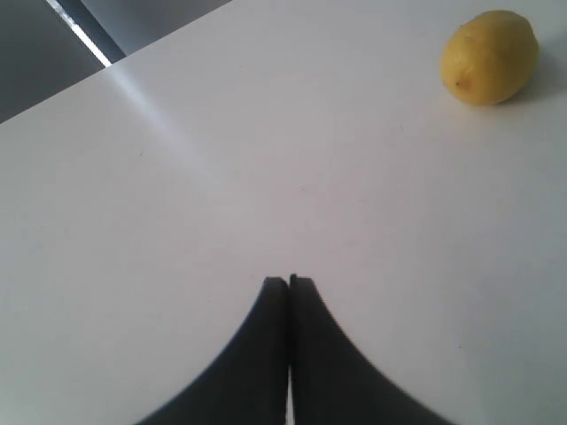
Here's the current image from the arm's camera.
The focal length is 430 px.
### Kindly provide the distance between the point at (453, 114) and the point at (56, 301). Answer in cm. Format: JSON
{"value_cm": 35.3}

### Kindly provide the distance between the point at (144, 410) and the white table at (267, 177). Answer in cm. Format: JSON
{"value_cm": 18.6}

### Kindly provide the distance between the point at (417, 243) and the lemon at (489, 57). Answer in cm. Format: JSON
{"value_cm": 12.1}

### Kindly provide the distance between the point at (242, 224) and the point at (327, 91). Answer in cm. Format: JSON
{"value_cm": 15.5}

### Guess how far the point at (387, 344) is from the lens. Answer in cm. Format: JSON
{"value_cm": 22.5}

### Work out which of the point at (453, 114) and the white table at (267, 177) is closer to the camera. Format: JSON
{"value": "point at (453, 114)"}

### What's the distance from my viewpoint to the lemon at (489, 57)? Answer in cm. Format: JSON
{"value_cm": 26.7}

